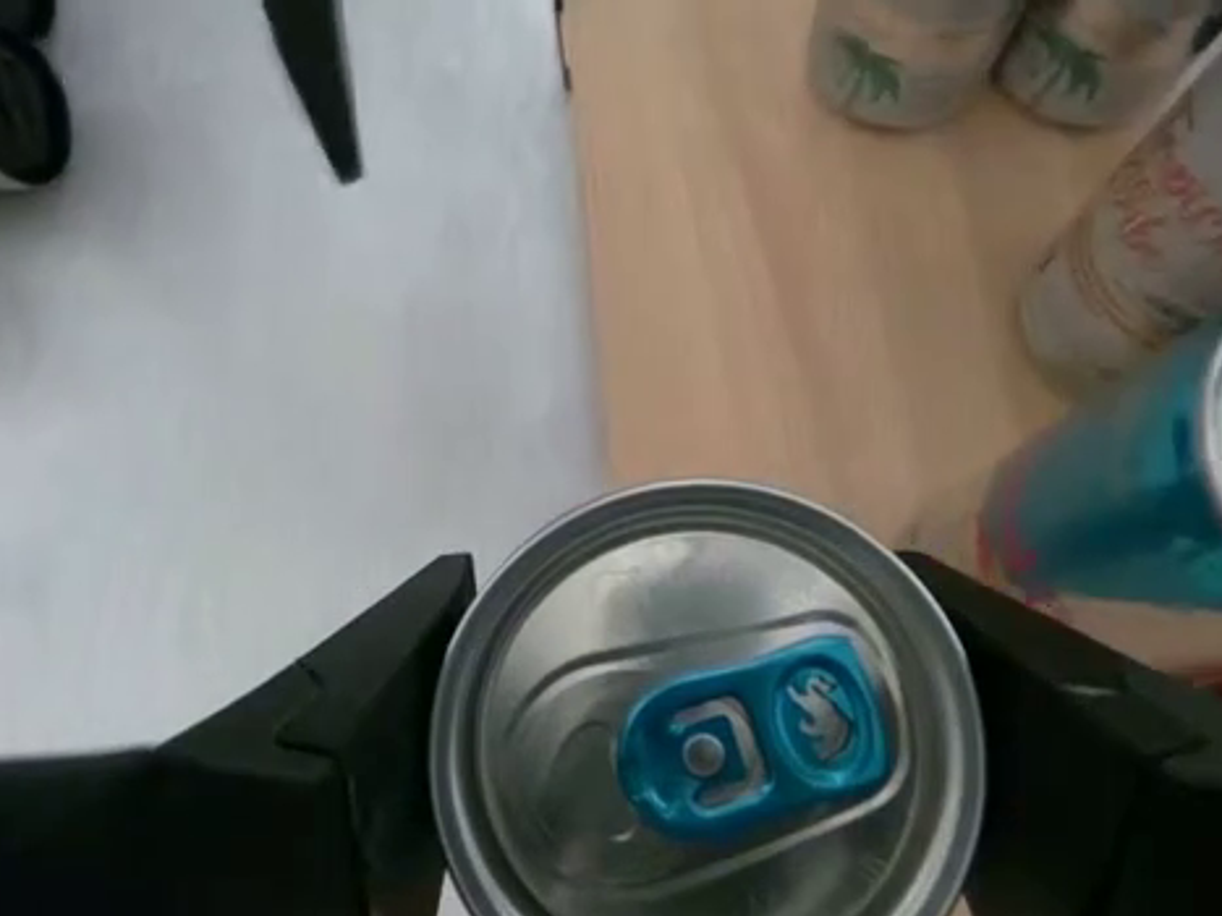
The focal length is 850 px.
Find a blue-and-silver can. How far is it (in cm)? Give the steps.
Location: (707, 744)
Edge pixels: (435, 711), (977, 711)
Apparent size = 977 - 435 = 542 px
Physical size ≈ 5.4 cm
Distance = focal length * physical size / apparent size = 850 * 5.4 / 542 = 8.5 cm
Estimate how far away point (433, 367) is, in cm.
31.0
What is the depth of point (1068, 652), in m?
0.081
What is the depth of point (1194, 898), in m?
0.061
